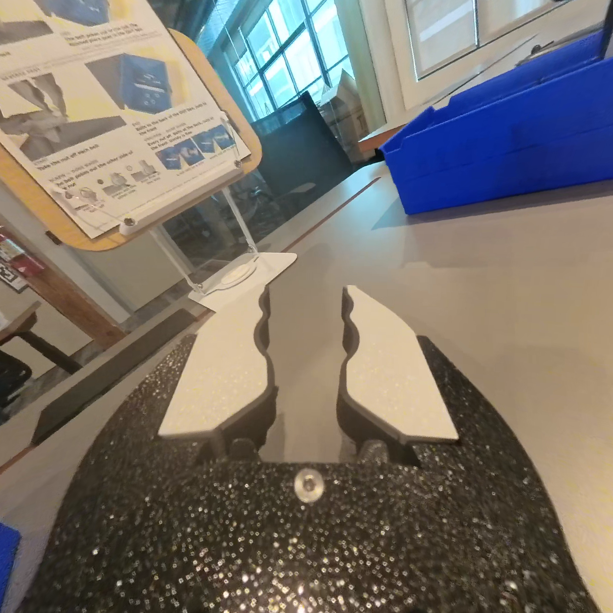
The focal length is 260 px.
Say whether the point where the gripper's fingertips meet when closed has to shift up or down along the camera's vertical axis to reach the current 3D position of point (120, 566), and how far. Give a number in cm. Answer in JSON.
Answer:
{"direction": "down", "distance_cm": 4.9}

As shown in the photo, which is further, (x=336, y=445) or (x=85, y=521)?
(x=336, y=445)

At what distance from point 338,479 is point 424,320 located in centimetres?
19.0

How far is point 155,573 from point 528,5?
172.74 inches

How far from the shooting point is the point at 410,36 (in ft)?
10.525

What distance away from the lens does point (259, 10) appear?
3964 mm

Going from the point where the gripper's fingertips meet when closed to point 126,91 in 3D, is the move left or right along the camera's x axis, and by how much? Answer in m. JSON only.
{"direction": "left", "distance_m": 0.258}

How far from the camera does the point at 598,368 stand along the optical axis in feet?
0.448

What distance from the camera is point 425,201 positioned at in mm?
360

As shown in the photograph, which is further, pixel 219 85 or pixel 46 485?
pixel 219 85

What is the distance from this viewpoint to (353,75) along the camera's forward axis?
351.4 centimetres

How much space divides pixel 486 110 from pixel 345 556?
0.363m

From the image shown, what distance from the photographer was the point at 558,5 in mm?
2334

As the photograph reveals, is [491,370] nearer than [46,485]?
Yes

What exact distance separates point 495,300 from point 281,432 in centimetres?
19.2

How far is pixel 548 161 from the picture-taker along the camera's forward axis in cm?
26.3

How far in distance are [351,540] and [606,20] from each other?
490mm

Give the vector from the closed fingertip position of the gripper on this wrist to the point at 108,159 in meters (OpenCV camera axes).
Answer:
(-0.274, -0.194, 0.211)

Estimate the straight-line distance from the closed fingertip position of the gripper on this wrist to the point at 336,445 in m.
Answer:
0.102

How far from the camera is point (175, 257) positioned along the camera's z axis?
3508mm

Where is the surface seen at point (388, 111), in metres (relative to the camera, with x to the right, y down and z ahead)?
(1.155, -2.755, 3.641)

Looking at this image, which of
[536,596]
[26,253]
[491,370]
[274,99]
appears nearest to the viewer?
[536,596]

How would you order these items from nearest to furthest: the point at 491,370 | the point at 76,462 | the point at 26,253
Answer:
the point at 491,370 → the point at 76,462 → the point at 26,253

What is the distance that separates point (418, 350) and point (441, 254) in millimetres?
229

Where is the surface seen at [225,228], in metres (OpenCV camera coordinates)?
(-1.190, -1.148, 3.781)

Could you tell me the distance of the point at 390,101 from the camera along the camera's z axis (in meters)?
3.589

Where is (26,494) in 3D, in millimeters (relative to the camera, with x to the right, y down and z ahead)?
(-283, 189, 259)
